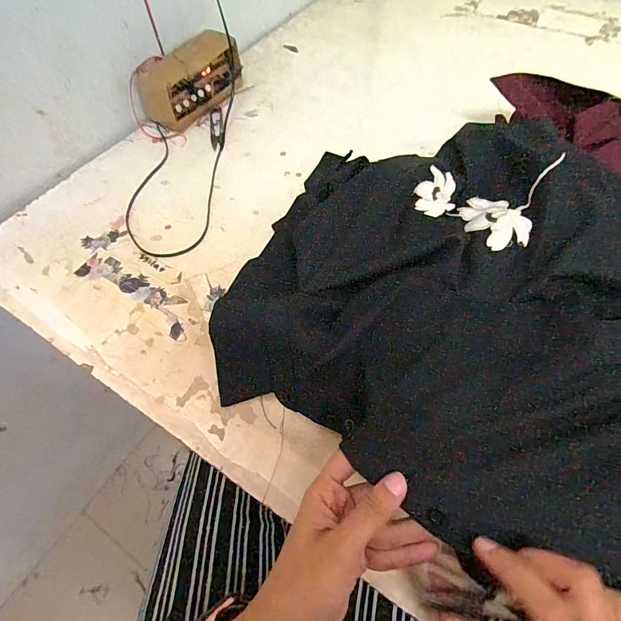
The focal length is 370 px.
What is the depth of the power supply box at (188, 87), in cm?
64.1
